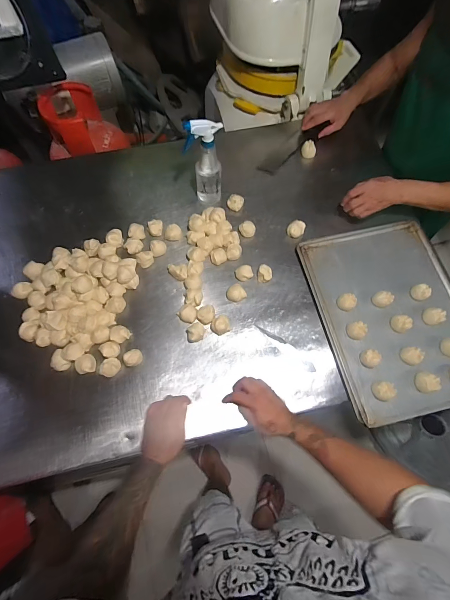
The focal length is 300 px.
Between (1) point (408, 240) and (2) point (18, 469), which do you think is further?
(1) point (408, 240)

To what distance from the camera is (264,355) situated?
27.92 inches

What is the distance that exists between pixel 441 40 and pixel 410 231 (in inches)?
16.01

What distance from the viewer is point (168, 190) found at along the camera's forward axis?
0.862m

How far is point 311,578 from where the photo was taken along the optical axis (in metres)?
0.323

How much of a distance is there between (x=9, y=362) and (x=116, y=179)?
577 mm

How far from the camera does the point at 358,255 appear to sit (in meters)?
0.781

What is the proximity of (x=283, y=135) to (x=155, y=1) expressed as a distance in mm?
878

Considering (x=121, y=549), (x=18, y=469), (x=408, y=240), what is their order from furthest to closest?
(x=408, y=240) → (x=18, y=469) → (x=121, y=549)

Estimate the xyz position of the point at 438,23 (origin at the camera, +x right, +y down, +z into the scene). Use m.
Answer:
(0.453, -0.585, 0.626)

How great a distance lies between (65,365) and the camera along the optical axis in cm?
67.4

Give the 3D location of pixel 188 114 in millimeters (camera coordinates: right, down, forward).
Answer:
(-221, -1112, 1773)

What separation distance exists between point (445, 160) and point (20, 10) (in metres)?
1.110

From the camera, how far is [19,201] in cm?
83.3

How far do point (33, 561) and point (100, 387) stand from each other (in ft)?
3.218

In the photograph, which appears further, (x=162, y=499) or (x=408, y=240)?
(x=162, y=499)

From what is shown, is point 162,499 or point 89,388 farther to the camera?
point 162,499

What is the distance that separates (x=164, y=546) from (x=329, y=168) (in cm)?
157.1

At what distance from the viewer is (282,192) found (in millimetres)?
860

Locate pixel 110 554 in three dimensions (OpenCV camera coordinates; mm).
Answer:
(-159, 353, 409)

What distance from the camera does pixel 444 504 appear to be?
0.368m

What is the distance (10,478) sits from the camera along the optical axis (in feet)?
2.033

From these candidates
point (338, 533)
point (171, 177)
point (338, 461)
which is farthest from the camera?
point (338, 533)
